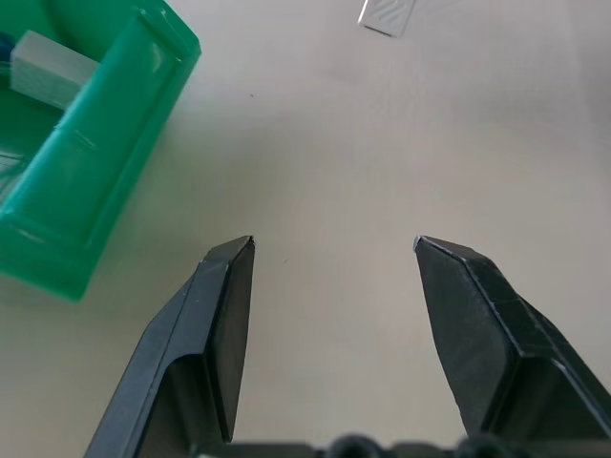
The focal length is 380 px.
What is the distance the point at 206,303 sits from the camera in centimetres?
6.7

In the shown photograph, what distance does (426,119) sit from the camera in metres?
0.202

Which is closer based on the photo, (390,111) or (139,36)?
(139,36)

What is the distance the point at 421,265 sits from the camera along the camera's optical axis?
0.098 meters

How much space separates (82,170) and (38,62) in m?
0.060

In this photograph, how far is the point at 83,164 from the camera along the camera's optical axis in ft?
0.380

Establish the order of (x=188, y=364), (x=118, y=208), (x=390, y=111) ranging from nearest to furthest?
1. (x=188, y=364)
2. (x=118, y=208)
3. (x=390, y=111)

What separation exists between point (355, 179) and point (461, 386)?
116 millimetres

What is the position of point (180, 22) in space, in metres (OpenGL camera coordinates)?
(-0.050, 0.083, -0.149)

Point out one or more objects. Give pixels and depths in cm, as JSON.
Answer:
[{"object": "white coupler", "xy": [50, 70], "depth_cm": 14.2}]

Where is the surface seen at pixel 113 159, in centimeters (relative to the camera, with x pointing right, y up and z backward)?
(-6.5, 2.4, -12.7)

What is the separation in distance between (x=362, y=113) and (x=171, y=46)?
0.323 feet

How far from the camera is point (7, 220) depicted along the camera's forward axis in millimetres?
95

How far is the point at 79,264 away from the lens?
0.113 metres

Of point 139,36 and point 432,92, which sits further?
point 432,92

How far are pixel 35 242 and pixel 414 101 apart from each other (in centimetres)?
18.7

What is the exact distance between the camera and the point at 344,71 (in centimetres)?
21.6

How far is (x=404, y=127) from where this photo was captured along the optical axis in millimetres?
197
